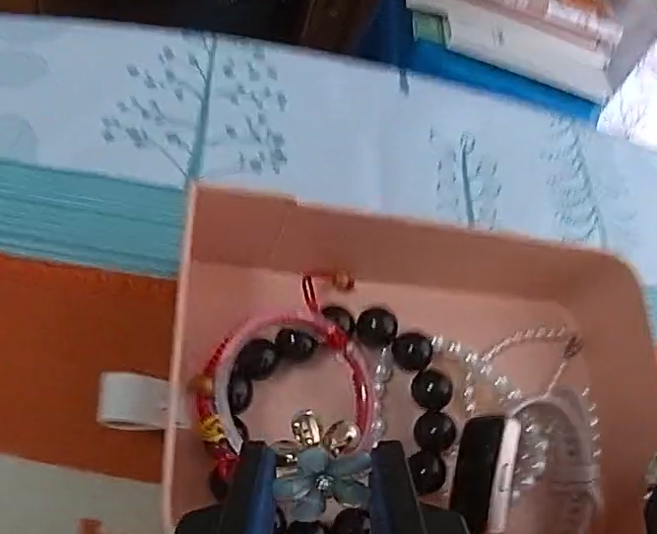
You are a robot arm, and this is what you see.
How far back is the point at (373, 111) relative to the point at (411, 531), as seen by the camera? A rough figure will do.
=> 22 cm.
is the point at (383, 303) closer than 44 cm to the camera
Write 1 for yes and 0 for no.
=> 1
Compute the depth of the point at (396, 427) in camera coordinates. A rough figure will do.
=> 22 cm.
So how far away from us is the point at (18, 69) in this picture? A rough figure will do.
=> 26 cm.
How far is the point at (13, 279) from me, looking through this camera? A rough figure will do.
=> 21 cm.
So how far away from us is the point at (457, 459) in this picture? A rough figure will do.
=> 20 cm.
What distance separates the point at (396, 427) from the point at (457, 459)? A rough figure will do.
=> 3 cm.
In the actual world, the point at (411, 531) is how far from the point at (373, 111)? A rough figure will do.
=> 25 cm.
